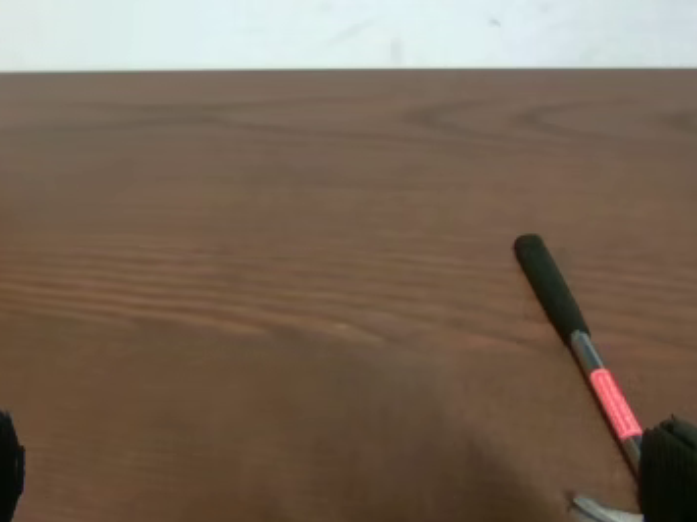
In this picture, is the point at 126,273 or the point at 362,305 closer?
the point at 362,305

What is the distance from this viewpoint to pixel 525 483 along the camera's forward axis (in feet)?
0.875

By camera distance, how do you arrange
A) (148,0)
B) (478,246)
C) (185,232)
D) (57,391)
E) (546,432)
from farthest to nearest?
(148,0) → (185,232) → (478,246) → (57,391) → (546,432)

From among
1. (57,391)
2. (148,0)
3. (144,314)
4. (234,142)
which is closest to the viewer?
(57,391)

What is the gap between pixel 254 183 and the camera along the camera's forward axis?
457mm

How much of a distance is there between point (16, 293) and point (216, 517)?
0.668 feet

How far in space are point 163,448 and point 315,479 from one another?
7.1cm

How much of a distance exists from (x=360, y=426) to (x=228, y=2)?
433 mm

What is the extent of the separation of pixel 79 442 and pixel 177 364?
0.191ft

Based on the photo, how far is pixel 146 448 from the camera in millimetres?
290

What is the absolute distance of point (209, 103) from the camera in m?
0.566

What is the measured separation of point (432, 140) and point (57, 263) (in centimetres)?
28.1

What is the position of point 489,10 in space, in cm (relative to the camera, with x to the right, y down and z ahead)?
(12.1, -21.5, 53.8)

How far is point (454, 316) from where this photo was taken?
1.121 ft

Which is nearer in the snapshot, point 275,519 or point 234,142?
point 275,519

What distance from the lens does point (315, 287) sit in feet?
1.202

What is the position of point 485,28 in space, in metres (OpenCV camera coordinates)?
(0.120, -0.203, 0.548)

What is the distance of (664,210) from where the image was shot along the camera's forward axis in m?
0.402

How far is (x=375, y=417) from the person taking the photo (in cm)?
29.6

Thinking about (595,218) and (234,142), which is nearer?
(595,218)

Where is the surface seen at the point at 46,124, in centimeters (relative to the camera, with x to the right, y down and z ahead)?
(-27.1, -12.2, 55.6)

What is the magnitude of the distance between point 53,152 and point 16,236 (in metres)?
0.119

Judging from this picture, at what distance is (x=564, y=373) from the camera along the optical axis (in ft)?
1.014
